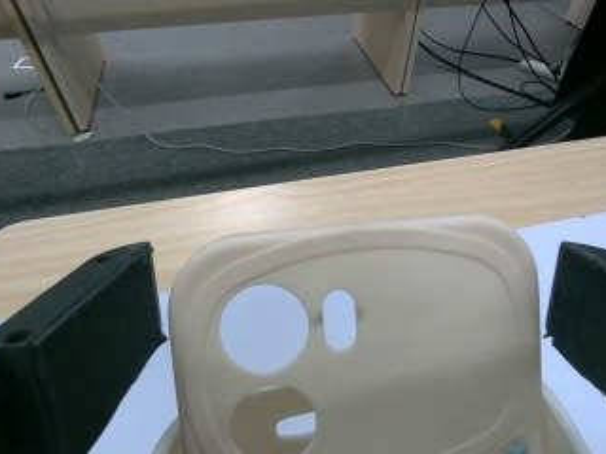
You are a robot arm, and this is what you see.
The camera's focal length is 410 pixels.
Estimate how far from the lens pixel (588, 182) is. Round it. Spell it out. thirty-three centimetres
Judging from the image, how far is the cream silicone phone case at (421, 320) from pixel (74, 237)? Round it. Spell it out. twenty-seven centimetres
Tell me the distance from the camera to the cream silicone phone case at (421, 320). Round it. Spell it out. nine centimetres
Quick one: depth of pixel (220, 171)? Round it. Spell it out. one hundred thirty-four centimetres
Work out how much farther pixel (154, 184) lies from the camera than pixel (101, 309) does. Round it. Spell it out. one hundred twenty-three centimetres
